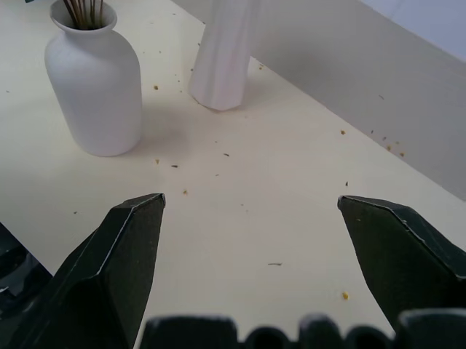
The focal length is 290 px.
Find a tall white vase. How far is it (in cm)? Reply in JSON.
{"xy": [91, 65], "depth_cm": 22.6}
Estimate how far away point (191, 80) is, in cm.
37.3
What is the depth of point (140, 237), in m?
0.079
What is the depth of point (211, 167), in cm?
34.3
